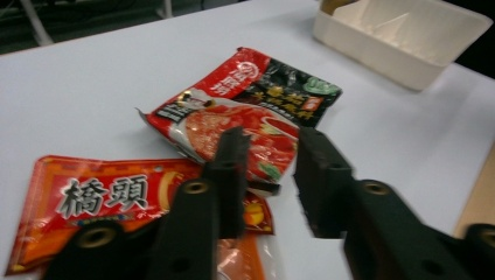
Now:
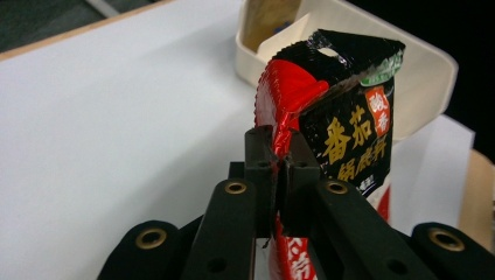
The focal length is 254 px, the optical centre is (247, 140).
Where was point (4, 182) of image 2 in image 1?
[180, 71]
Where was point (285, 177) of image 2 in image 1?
on the gripper
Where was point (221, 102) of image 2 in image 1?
[303, 51]
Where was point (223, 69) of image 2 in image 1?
[303, 35]
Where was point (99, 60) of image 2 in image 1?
[221, 24]
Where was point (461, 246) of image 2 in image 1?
on the gripper
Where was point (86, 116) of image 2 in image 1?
[219, 48]
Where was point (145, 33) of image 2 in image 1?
[247, 13]
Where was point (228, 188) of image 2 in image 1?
on the gripper
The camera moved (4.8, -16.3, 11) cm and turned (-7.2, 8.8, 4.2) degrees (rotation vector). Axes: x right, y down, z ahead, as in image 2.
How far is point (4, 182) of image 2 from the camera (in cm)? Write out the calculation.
Match in image 1: (180, 71)
Lens distortion: small
Without the rotation = (180, 71) rotated by (7.2, -8.8, -4.2) degrees = (125, 37)
Parallax in y = 37 − 182 = -145 px
Pixels from centre = 37 − 140 = -103 px
Depth = (focal length × move down − pixels from centre × move ahead) / parallax = (254 × (-16.3) − (-103) × 11) / (-145) = (-4140.2 − (-1133)) / (-145) = -3007.2 / (-145) = 20.7 cm
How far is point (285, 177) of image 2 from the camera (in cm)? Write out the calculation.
Match in image 1: it moves with the camera, so can't triangulate
Depth ≈ 8.0 cm
